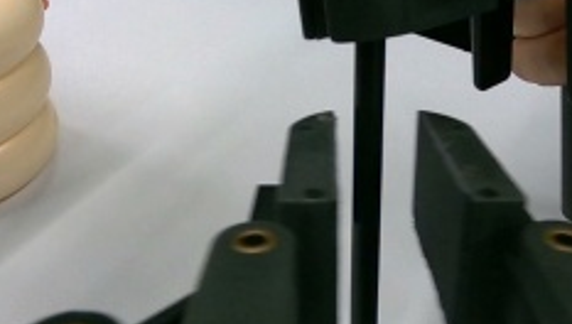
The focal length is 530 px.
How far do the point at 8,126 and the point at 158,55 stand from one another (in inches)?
6.29

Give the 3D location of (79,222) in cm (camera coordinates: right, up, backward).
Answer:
(-9.9, -2.8, -27.0)

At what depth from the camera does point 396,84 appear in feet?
1.323

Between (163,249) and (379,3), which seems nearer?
(379,3)

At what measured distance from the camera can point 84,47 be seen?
1.267 ft

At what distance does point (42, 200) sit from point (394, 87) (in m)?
0.248

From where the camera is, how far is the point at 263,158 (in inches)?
12.71

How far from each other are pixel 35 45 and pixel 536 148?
0.319 m

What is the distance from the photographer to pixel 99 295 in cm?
24.2

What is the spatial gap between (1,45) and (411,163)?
0.758 feet

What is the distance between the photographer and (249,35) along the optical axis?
432 millimetres

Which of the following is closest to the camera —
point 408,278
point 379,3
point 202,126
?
point 379,3

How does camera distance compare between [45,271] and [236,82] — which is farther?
[236,82]

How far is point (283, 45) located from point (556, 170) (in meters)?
0.226

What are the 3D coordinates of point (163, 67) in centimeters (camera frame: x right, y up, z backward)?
(-8.6, 6.7, -38.1)

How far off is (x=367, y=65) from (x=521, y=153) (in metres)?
0.312

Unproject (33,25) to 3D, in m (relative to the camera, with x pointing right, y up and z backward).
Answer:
(-0.110, 0.060, -0.238)

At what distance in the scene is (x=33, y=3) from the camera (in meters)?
0.239

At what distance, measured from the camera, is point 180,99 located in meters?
0.356

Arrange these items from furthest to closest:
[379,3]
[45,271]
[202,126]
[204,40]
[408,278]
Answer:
[204,40]
[202,126]
[408,278]
[45,271]
[379,3]

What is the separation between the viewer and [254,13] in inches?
18.21

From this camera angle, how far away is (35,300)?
23.6 cm

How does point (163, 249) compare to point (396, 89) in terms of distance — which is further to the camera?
point (396, 89)
